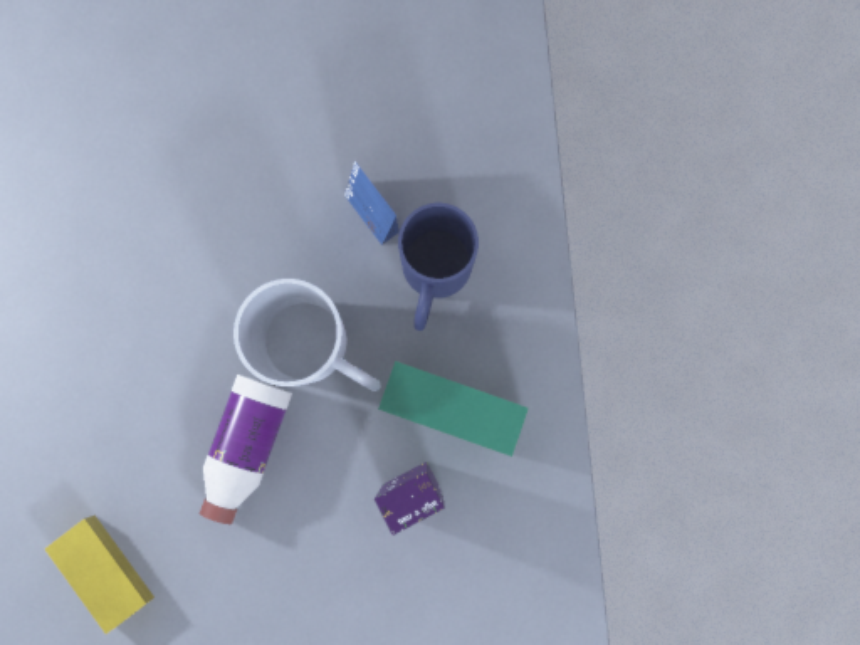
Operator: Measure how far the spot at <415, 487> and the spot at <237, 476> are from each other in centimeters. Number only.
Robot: 18
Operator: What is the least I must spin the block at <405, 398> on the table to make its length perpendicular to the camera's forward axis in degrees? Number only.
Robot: 19
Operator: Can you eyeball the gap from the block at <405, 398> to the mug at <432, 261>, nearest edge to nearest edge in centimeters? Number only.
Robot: 3
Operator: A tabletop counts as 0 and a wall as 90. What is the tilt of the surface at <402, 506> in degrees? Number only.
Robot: 0
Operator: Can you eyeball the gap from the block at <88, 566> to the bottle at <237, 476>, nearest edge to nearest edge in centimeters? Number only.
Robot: 8
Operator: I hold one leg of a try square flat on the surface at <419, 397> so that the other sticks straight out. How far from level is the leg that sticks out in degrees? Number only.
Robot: 90
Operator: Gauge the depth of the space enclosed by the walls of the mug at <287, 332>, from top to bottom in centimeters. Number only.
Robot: 10
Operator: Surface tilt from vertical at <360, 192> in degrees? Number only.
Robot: 15
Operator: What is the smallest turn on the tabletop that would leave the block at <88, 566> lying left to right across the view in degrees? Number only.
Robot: 52
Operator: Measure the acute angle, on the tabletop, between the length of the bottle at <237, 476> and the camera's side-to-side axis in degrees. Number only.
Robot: 71
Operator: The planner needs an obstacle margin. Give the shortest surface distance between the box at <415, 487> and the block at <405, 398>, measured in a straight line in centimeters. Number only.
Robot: 3
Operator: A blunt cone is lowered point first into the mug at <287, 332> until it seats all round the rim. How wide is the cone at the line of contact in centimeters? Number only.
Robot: 8
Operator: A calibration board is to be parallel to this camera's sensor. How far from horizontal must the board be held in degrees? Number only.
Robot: 5
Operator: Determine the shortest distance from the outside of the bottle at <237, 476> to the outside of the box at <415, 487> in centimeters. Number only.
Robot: 10
